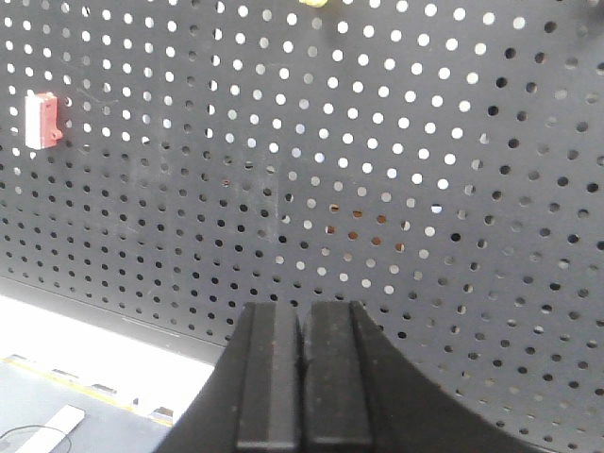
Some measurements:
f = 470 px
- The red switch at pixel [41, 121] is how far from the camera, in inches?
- approximately 13.5 in
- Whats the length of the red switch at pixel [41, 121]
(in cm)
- approximately 4.0 cm
